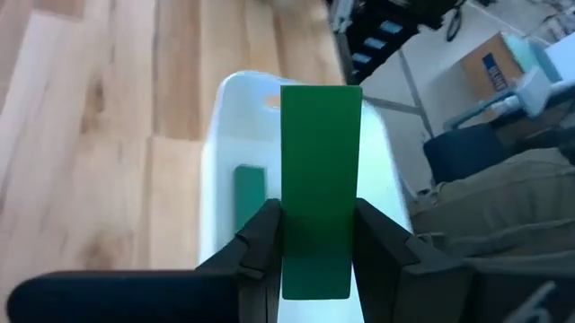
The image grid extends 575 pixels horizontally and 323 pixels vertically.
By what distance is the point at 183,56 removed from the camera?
285 mm

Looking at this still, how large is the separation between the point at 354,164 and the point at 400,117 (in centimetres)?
219.1

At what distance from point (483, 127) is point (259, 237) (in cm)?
146.0

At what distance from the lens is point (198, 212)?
9.11 inches

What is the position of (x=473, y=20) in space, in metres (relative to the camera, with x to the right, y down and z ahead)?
(2.395, -1.876, 3.739)

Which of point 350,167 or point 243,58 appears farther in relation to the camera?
point 243,58

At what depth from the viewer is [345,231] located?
0.097 meters

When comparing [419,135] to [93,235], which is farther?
[419,135]

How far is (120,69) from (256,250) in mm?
249

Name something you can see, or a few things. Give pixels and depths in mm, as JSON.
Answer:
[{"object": "green bar block", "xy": [316, 193], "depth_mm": 95}]

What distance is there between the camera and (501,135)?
1278 millimetres

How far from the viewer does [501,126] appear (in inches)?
50.37

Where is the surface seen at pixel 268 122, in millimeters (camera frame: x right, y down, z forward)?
(-19, -37, 254)

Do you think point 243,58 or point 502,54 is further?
point 502,54

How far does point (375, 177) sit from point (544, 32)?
16.926ft

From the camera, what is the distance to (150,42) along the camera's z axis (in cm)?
27.3

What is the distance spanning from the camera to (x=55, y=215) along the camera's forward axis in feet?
0.615

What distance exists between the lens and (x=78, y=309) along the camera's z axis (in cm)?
3.6
